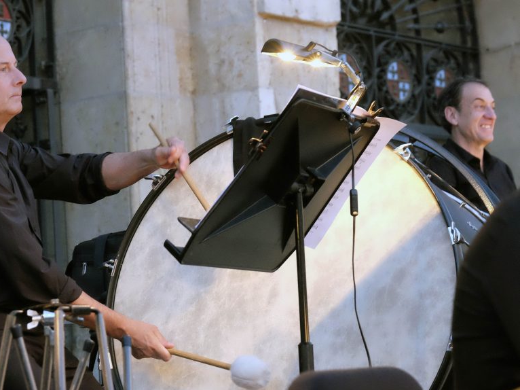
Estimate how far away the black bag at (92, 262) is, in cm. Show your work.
Edge pixels: (124, 230), (104, 304)
True size ~ 29.7 cm
Size in the image = sqrt((124 - 104)**2 + (304 - 230)**2) = 77 px
Focal length ~ 1940 px
Distance = focal length * true size / size in the image = 1940 * 29.7 / 77 = 748.3 cm
